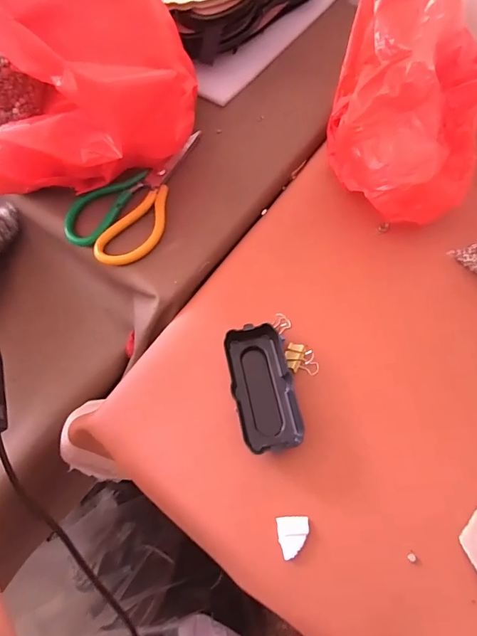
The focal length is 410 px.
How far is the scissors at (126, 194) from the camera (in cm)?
44.9
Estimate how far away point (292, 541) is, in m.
0.322
